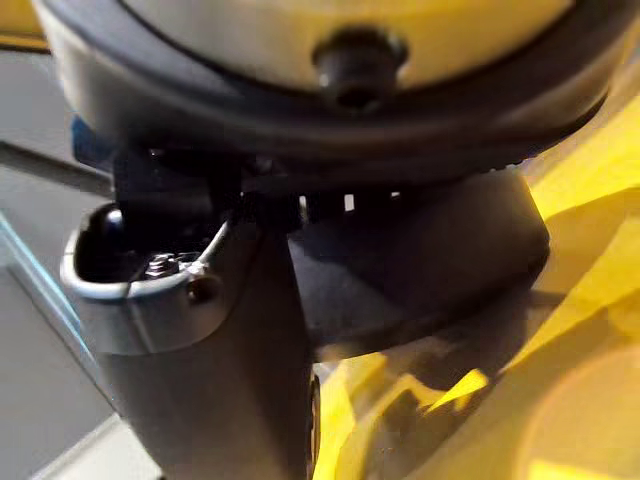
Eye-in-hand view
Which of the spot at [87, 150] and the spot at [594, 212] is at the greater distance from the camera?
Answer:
spot at [594, 212]
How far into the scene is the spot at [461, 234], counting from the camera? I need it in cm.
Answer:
9.6
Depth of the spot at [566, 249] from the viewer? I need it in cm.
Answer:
10.3
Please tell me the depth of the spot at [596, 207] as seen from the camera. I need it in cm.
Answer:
11.3
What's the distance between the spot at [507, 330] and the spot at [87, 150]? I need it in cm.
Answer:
11.6
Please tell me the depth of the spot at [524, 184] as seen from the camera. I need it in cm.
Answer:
10.8
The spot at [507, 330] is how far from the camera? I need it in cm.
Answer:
9.0
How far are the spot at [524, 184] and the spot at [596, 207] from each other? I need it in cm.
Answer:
3.3
